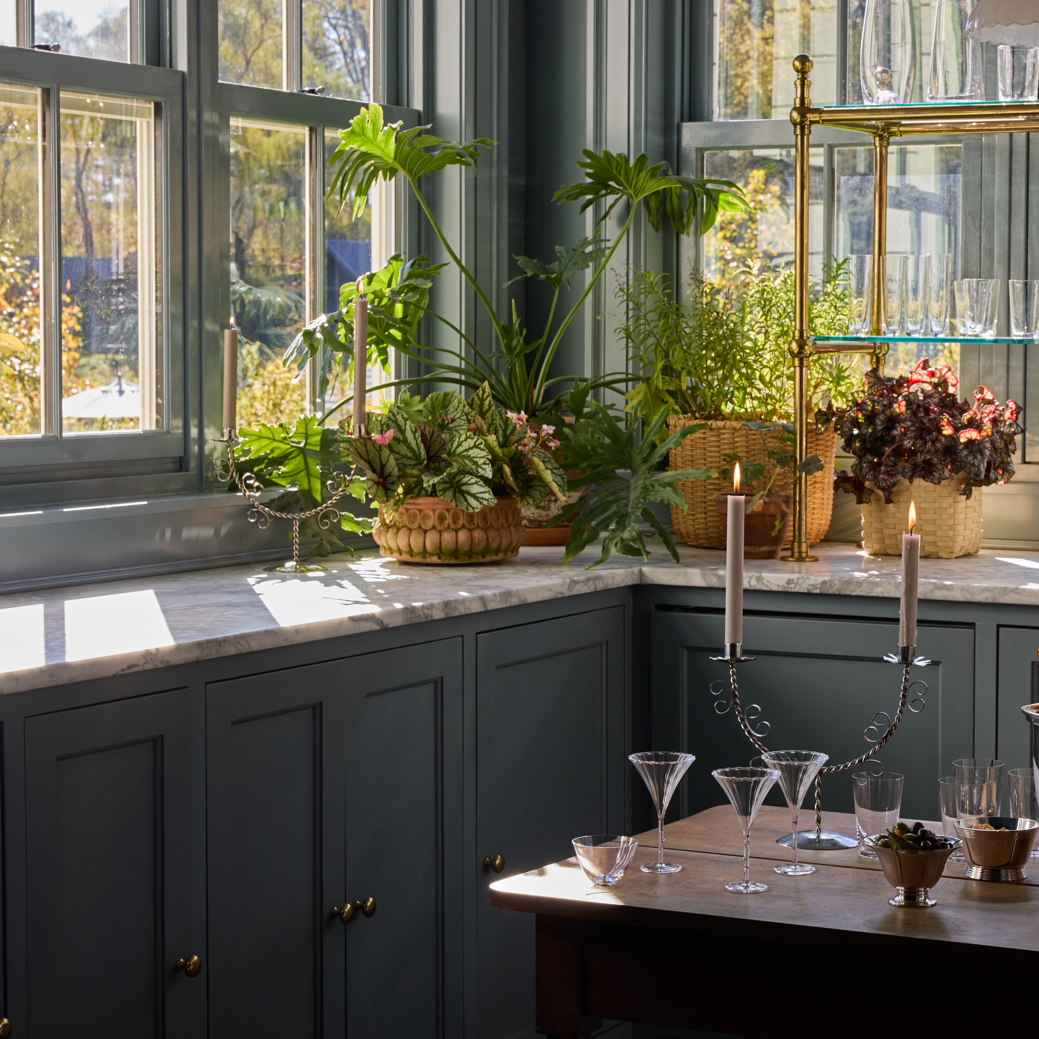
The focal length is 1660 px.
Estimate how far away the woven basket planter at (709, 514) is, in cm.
358.8
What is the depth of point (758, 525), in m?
3.486
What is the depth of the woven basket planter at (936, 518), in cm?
350.4
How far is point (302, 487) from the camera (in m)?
3.199
